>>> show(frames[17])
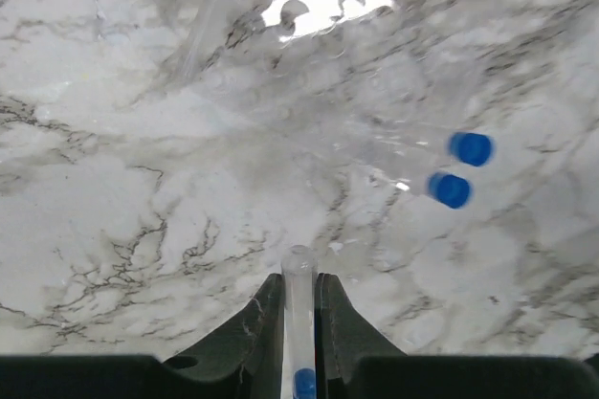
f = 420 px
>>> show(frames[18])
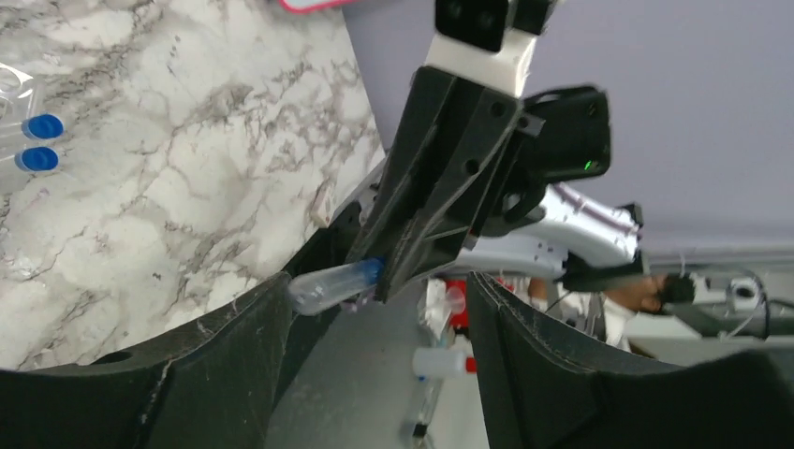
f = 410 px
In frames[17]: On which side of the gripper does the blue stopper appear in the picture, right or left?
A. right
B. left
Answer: A.
